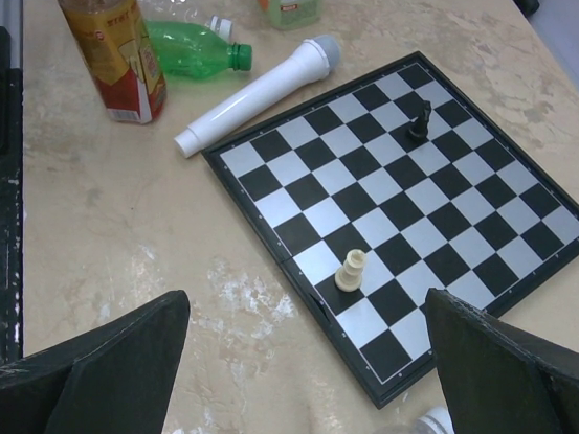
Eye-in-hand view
Would you be wrong to say the white cap at x=438, y=418 is in neither the centre nor the left of the picture?
Answer:
No.
In a left-right flipped copy of this picture, which side would the white cap at x=438, y=418 be on relative to the bottle at x=191, y=50, left or right?
Answer:
Left.
If you stood behind the camera looking the way it points, which hand would be on the side of the chessboard at x=455, y=212: left or right?
Answer:
Right.
